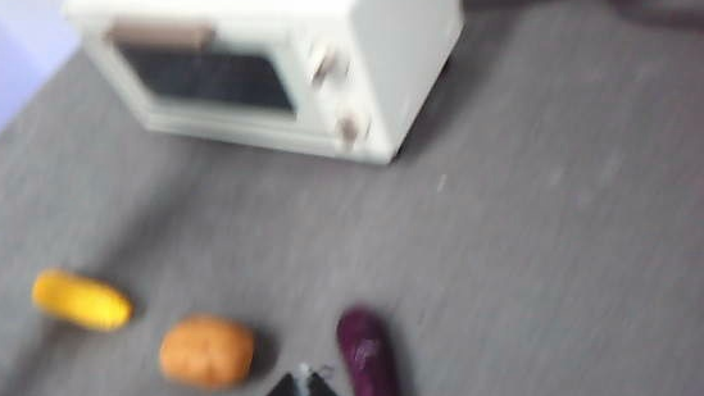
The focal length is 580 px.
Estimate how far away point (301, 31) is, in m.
0.488
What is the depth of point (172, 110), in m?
0.714
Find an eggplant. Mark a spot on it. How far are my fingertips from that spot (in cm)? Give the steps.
Where the fingertips would meet: pixel (303, 386), depth ≈ 13.4 cm
Eggplant: pixel (373, 377), depth ≈ 45.9 cm
Ahead = object depth − fingertip depth = 45.9 − 13.4 = 32.5 cm
Right of the fingertips ≈ 5.6 cm
Down from the fingertips ≈ 5.6 cm
Straight-line distance = √(ahead² + right² + down²) = √(32.5² + 5.6² + 5.6²) = 33.5 cm
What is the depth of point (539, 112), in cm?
59.4
